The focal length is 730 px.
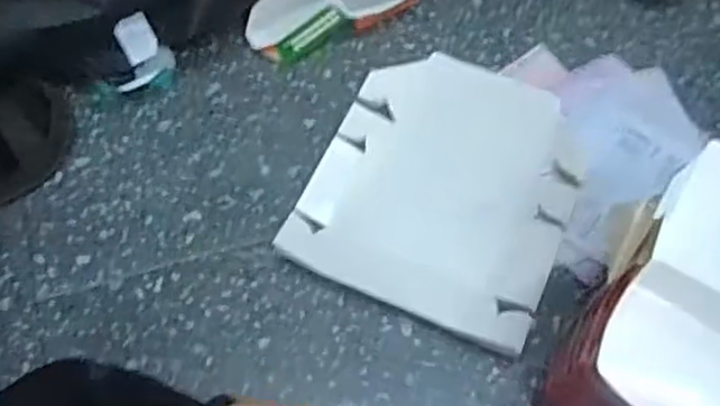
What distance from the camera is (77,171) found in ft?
2.972

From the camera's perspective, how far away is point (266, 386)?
0.776 metres

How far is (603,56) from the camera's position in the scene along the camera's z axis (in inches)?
39.56

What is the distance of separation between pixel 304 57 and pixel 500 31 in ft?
0.903

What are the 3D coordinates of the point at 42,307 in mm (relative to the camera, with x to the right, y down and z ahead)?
(-355, 117, 819)

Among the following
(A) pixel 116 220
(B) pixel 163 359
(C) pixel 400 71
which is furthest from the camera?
(C) pixel 400 71

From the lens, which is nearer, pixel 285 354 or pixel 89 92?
pixel 285 354

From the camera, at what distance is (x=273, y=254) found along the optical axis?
2.781ft

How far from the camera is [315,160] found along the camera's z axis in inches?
36.26

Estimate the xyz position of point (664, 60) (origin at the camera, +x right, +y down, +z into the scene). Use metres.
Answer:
(0.415, -0.195, 1.001)

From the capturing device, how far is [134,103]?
93.6cm

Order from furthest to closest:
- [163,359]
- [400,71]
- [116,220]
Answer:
[400,71] > [116,220] > [163,359]

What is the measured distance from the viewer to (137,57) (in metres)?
0.925

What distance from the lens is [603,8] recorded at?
1.048 m

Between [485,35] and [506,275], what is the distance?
0.366 m

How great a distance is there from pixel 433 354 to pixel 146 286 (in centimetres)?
33.1

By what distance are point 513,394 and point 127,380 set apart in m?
0.405

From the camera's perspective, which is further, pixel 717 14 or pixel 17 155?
pixel 717 14

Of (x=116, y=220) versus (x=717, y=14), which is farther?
(x=717, y=14)

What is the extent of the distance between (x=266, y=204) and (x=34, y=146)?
29.3cm

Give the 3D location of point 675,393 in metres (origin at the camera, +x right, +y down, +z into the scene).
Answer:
(0.269, 0.162, 0.625)

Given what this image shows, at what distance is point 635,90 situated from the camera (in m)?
0.974

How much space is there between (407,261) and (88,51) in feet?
1.541
